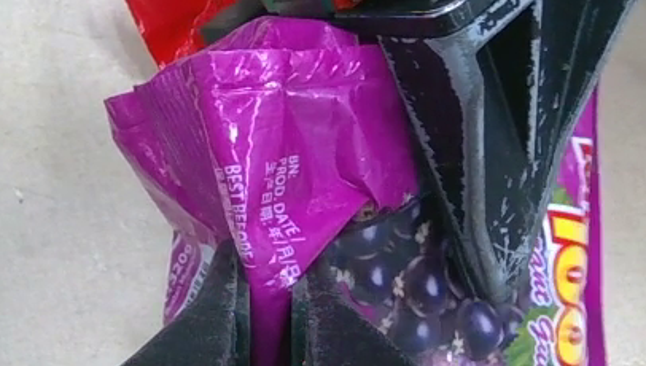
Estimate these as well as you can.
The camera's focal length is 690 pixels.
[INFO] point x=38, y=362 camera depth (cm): 24
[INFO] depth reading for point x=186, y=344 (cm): 9
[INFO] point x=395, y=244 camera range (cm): 15
